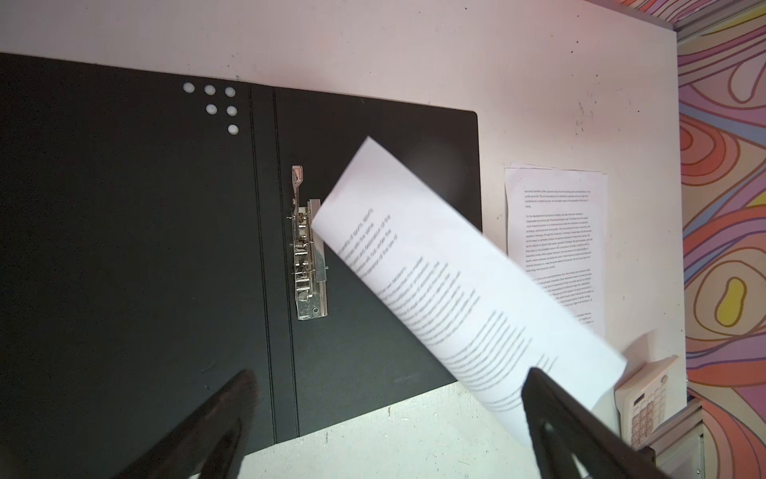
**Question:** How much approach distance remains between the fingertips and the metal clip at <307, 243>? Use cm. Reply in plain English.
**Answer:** 16.4 centimetres or so.

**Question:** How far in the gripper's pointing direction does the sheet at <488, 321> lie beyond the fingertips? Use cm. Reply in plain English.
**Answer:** Approximately 7.9 centimetres.

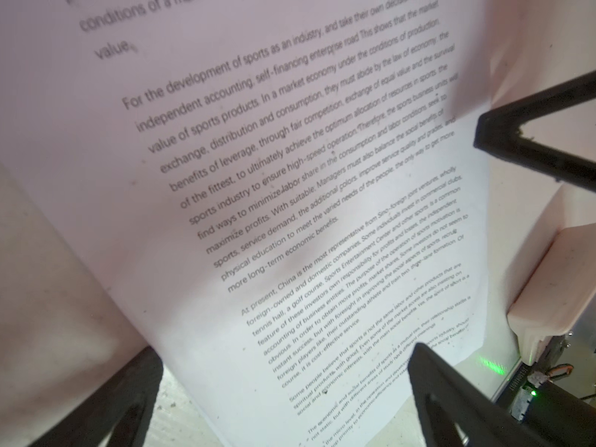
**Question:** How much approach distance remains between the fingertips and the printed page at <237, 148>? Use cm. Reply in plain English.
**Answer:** 3.3 centimetres or so.

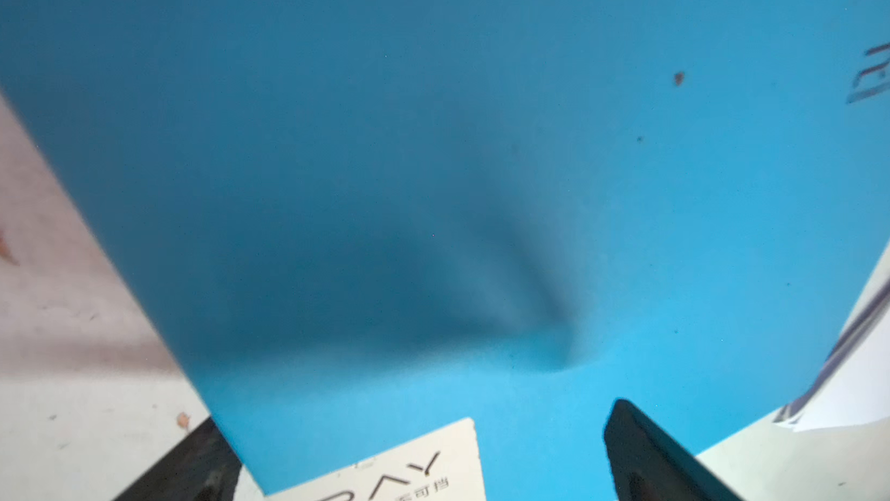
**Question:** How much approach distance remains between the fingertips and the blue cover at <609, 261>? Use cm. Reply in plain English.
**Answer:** 1.7 centimetres or so.

